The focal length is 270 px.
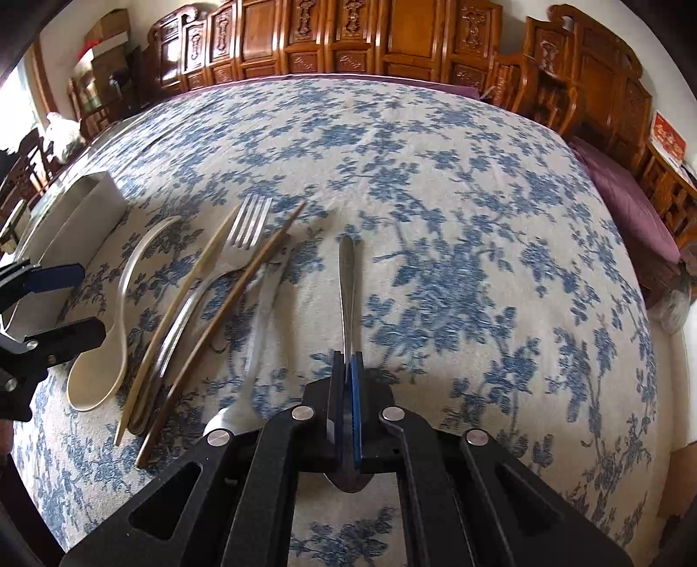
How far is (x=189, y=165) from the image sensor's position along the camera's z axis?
248 mm

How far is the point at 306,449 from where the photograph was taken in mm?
70

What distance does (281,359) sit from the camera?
13.2cm

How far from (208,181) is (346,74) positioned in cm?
95.5

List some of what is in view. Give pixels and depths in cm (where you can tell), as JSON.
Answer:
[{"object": "white utensil holder", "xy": [82, 209]}, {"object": "floral tablecloth", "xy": [458, 196], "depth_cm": 19.8}, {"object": "brown chopstick", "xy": [215, 322], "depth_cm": 14.1}, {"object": "fork", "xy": [244, 235], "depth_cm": 17.7}, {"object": "pale chopstick", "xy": [171, 313], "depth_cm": 14.4}, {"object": "white rice spoon", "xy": [109, 349]}]

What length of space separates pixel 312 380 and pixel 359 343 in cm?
3.0

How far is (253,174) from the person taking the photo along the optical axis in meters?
0.22

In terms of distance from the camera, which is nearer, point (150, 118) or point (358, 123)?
point (358, 123)

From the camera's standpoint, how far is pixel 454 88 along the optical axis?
70.7 centimetres

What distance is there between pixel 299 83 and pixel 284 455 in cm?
58.5

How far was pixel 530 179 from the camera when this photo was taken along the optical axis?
22.2cm

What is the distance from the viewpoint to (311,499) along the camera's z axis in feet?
0.31

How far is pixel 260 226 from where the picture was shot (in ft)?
0.60

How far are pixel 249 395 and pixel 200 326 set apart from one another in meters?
0.05

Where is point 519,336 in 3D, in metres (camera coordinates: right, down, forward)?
(0.102, 0.025, 0.134)

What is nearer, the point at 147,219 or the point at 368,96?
the point at 147,219

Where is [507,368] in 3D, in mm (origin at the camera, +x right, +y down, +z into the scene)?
(88, 41, 125)

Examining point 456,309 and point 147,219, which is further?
point 147,219
